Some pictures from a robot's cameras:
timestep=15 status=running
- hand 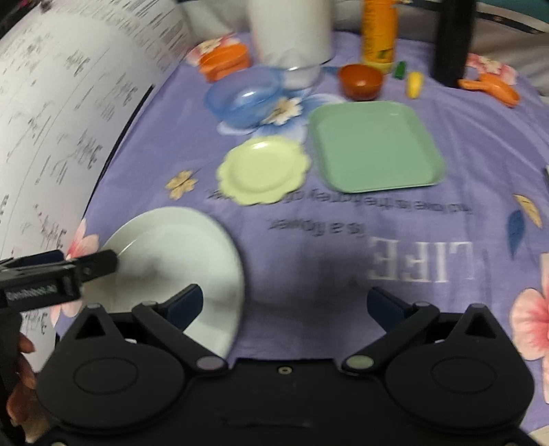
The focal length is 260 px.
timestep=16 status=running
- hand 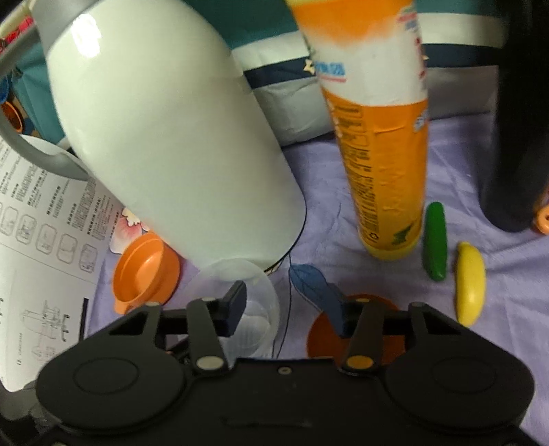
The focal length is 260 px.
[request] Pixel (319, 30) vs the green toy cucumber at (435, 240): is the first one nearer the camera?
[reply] Yes.
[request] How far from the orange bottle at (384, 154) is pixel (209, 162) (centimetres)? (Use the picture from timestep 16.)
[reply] Around 10.5 centimetres, point to point.
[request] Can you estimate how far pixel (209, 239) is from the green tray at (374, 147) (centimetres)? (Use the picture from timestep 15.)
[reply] Best guess: 20.0 centimetres.
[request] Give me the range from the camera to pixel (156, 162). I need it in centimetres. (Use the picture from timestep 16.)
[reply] Its depth is about 13.8 centimetres.
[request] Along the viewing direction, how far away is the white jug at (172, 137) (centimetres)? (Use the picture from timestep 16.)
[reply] 13.1 centimetres or so.
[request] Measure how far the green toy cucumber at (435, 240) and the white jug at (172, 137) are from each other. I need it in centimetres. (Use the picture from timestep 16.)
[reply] Somewhere around 20.0 centimetres.
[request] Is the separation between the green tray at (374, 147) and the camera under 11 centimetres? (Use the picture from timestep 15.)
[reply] No.
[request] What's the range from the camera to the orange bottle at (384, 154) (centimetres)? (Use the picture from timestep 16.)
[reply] Its depth is about 11.3 centimetres.
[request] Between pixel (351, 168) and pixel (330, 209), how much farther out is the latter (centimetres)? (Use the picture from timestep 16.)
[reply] by 11.5 centimetres
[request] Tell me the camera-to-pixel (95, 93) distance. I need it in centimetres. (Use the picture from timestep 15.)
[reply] Looks like 30.0 centimetres.
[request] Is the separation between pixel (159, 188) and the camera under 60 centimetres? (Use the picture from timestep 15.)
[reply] Yes.
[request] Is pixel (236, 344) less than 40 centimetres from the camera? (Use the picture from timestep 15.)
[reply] Yes.
